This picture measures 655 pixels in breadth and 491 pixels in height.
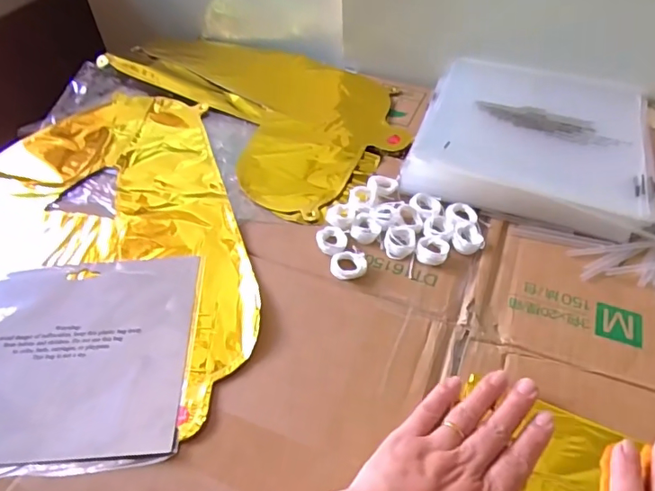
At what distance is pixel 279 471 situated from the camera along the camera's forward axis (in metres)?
0.335

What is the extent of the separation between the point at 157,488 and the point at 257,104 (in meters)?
0.427

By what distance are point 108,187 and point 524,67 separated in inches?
19.43

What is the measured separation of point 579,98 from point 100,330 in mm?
539

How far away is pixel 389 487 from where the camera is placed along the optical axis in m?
0.285

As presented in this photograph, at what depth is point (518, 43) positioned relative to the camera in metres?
0.618

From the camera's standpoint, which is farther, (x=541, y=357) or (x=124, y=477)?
(x=541, y=357)

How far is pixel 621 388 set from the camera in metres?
0.363

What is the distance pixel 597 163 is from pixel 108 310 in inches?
17.92

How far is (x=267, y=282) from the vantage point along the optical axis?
427 mm

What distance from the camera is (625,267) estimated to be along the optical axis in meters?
0.434

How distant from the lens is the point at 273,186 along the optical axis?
509 mm

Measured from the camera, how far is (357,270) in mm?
430

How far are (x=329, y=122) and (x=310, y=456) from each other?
0.371 m

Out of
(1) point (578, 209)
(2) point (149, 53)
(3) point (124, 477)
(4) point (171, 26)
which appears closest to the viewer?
(3) point (124, 477)

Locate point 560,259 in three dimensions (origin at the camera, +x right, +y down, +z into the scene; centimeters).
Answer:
(20.1, 1.2, 44.4)

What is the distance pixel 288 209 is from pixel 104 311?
18.4cm

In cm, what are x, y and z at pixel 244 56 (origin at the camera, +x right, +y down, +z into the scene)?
(-11.7, -26.6, 72.3)

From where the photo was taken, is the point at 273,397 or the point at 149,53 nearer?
the point at 273,397

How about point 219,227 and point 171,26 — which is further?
point 171,26

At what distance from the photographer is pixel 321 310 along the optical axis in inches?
16.06

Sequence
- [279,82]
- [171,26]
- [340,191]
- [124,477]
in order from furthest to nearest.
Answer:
1. [171,26]
2. [279,82]
3. [340,191]
4. [124,477]

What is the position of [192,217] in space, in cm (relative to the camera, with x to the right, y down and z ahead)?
(-12.7, -2.7, 48.5)
